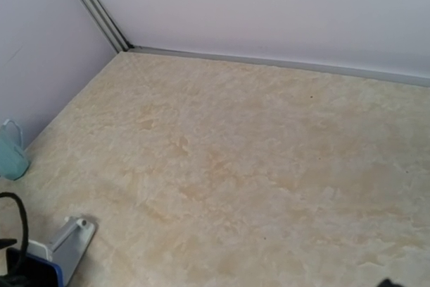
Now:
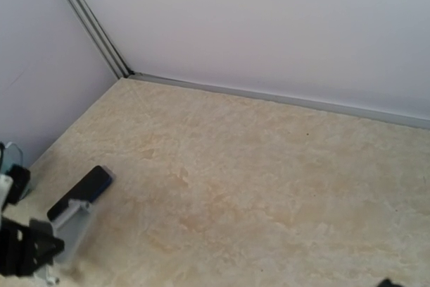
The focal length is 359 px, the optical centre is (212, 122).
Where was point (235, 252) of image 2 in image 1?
[236, 220]
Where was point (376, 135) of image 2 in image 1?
[383, 96]
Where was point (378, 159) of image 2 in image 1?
[386, 120]
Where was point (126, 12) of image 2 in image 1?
out of view
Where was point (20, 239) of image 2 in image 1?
moved
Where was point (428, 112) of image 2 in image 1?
out of view
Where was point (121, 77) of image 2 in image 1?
[120, 51]
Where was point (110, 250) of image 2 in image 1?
[109, 223]
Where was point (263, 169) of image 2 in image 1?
[265, 134]
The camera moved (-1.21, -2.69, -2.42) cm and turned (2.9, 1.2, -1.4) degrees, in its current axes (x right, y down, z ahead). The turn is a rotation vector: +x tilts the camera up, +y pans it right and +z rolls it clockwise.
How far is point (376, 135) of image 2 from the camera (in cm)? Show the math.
Same point in image 1: (383, 96)
Lens distortion: too large to triangulate
Depth by eye ≈ 50.8 cm
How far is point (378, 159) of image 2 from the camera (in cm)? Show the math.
Same point in image 1: (386, 120)
Lens distortion: too large to triangulate
Depth by eye ≈ 47.6 cm
